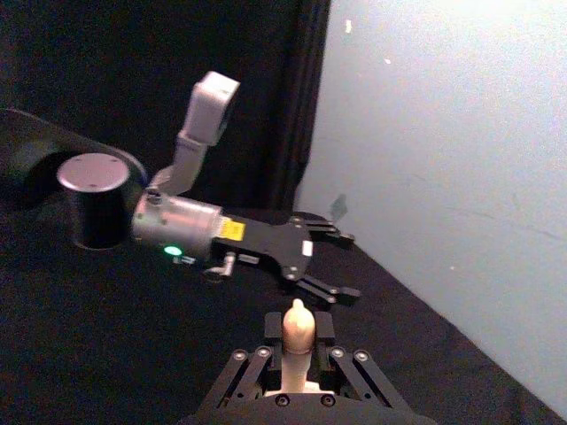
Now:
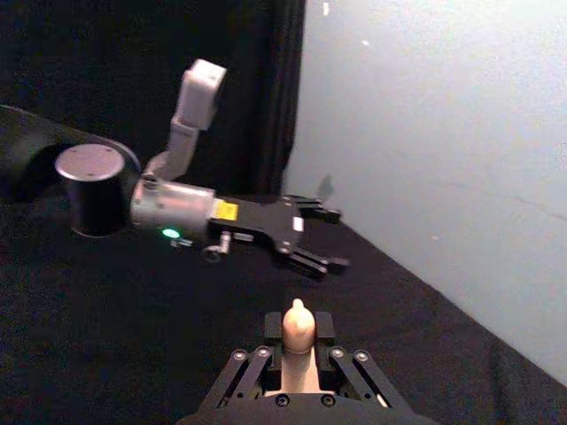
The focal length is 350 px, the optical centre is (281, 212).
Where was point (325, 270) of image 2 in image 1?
[334, 300]
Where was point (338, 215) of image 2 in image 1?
[351, 240]
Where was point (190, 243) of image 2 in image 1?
[194, 260]
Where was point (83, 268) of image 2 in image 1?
[85, 278]
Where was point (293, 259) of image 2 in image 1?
[300, 287]
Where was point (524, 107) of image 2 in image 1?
[556, 136]
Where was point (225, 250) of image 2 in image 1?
[228, 272]
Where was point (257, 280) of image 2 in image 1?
[262, 301]
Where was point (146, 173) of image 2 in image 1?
[151, 186]
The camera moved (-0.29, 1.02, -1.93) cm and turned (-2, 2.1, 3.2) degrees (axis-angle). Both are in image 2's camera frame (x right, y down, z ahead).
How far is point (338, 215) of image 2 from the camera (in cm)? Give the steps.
In image 1: (351, 240)
Lens distortion: small
With the camera's turn undone = (351, 240) rotated by (2, -2.1, -3.2) degrees = (339, 224)
Disparity in y = 224 - 215 = 9 px, too small to triangulate
Depth by eye ≈ 40.9 cm
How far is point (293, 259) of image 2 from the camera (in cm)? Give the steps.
In image 1: (300, 287)
Lens distortion: small
With the camera's turn undone = (300, 287) rotated by (2, -2.1, -3.2) degrees = (291, 273)
Disparity in y = 273 - 259 = 14 px
Pixels from centre = 273 - 212 = 61 px
Depth = (focal length · move down - pixels from centre · move ahead) / disparity = (350 · 1.02 - 61 · (-1.93)) / 14 = (357 - (-117.73)) / 14 = 474.73 / 14 = 33.9 cm
